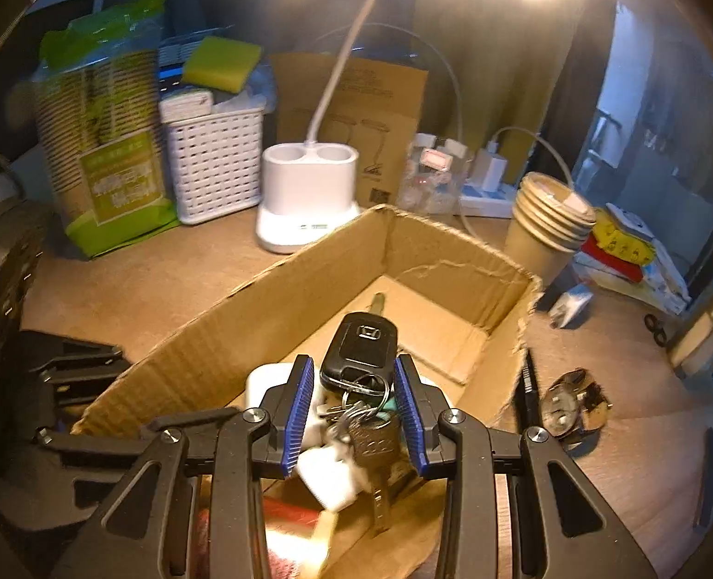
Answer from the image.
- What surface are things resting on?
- They are on a brown wood-look tabletop.
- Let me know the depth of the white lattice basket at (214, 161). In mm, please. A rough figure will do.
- About 231 mm
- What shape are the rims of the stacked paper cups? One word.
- Round
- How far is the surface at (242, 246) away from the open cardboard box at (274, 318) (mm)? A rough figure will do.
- About 128 mm
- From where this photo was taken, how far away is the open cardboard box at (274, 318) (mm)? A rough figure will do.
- About 156 mm
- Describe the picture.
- A two-fingered gripper reaches for a set of keys over an open cardboard box on a cluttered table, with a basket, a lamp base and paper cups behind it.
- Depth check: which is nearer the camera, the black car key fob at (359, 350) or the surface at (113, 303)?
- The black car key fob at (359, 350)
